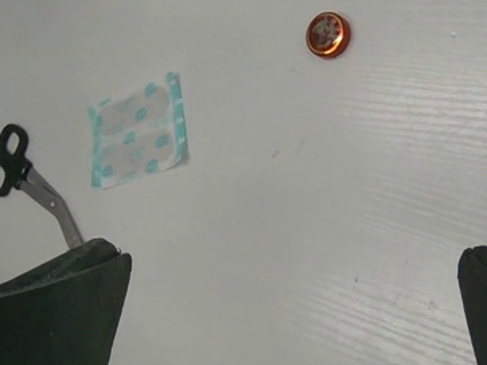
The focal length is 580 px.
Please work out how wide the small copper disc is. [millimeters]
26

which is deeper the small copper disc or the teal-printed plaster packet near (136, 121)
teal-printed plaster packet

